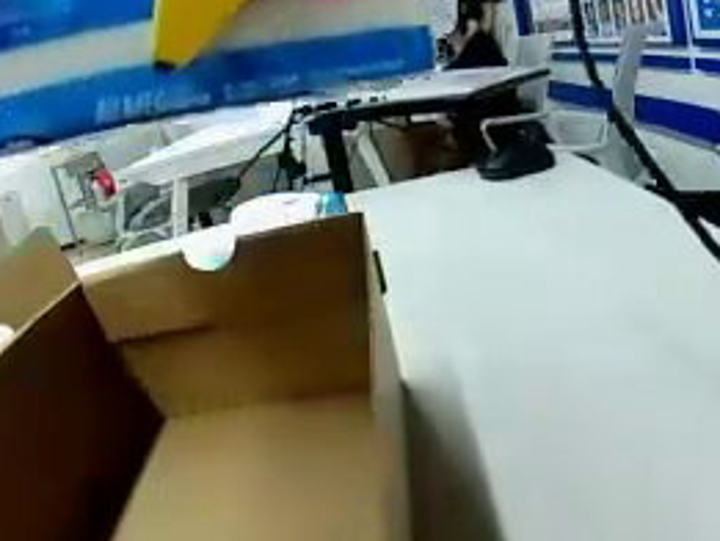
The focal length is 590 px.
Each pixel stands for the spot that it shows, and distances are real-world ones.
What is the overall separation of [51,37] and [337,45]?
7.1cm

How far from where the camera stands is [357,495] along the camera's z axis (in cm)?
23.2

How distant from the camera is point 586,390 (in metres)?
0.260

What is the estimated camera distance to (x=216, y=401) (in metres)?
0.311

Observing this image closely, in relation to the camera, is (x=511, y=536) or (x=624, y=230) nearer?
(x=511, y=536)

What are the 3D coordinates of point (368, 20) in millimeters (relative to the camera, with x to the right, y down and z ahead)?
(2, -63, 137)

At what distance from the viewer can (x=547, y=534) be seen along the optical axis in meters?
0.187

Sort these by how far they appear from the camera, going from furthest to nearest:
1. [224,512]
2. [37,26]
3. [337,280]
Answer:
[337,280]
[224,512]
[37,26]

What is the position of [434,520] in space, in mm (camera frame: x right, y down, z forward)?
(28, 95, 208)

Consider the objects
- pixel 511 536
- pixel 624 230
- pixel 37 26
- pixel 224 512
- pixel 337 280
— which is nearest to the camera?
pixel 37 26

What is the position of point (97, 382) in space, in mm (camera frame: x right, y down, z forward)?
(-136, 56, 277)

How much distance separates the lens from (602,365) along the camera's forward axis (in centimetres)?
27.4

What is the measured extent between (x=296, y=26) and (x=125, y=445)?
0.235 metres

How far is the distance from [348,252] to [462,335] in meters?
0.102

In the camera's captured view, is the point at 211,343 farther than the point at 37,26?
Yes

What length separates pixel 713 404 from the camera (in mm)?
224

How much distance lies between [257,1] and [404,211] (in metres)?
0.482

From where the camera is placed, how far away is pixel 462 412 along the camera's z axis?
0.880ft

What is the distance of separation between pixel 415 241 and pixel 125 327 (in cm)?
28.3

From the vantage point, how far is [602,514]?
18.7 centimetres

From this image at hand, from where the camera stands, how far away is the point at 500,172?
0.647 meters

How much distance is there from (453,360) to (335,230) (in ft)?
0.333
